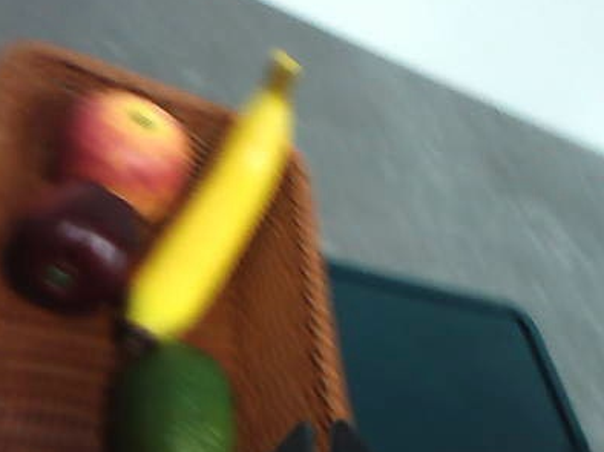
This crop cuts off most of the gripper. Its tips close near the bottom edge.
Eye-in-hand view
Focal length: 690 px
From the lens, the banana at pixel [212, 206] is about 395 mm away.
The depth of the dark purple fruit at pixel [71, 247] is 325 mm.
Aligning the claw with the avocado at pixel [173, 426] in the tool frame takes 65 mm to the left and 95 mm down.
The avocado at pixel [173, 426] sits 191 mm from the gripper's fingertips.
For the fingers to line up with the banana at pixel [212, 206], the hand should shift 64 mm to the left.
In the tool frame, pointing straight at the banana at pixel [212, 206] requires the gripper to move down.
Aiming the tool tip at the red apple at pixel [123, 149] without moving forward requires 105 mm to the left and 5 mm up.
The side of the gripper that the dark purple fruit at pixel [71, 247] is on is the left.
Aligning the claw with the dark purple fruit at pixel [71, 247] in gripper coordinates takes 118 mm to the left and 31 mm down.
